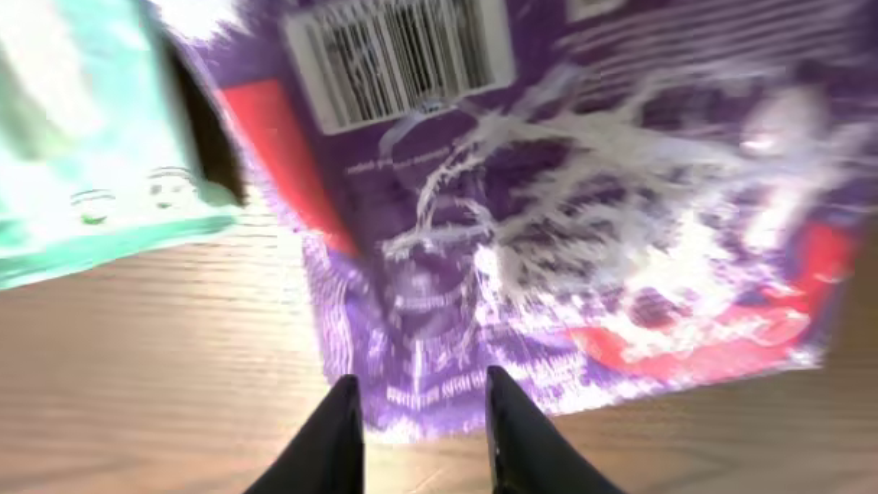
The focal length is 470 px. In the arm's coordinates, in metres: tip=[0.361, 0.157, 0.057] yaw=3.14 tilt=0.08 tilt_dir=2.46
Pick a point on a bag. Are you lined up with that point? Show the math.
Bag: pixel (84, 191)
Where the gripper would land: (398, 247)
Offset right in the picture ≈ -0.068 m
Offset up in the picture ≈ 0.038 m
Picture right, in the arm's axes = (cos(yaw), sin(yaw)) = (cos(3.14), sin(3.14)) = (-1.000, 0.002)
Picture up, in the arm's axes = (-sin(yaw), cos(yaw)) = (-0.002, -1.000)
Move = offset right · picture right + offset up · picture up = -0.068 · (-1.000, 0.002) + 0.038 · (-0.002, -1.000) = (0.068, -0.038) m
New position = tip + move = (0.361, 0.157) + (0.068, -0.038) = (0.429, 0.119) m
Distance to move = √(0.068² + (-0.038)²) = 0.078 m
Lined up (within 0.02 m)? 0.078 ≥ 0.02, so no
